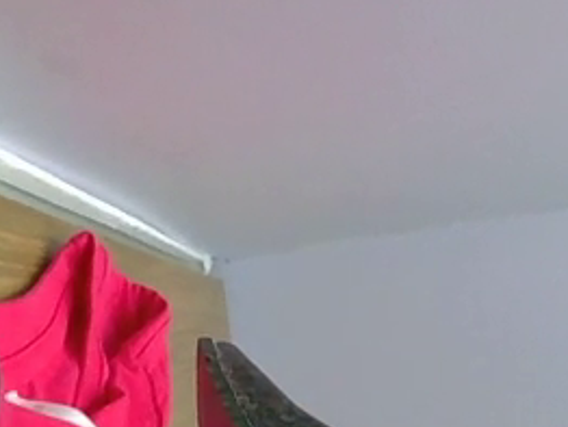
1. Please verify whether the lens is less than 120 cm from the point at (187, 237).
Yes.
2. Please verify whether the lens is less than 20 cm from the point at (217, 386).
Yes.
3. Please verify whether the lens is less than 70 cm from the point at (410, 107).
Yes.
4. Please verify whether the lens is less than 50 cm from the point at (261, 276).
No.
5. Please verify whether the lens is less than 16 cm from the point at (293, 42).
No.
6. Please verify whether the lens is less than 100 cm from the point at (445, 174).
Yes.
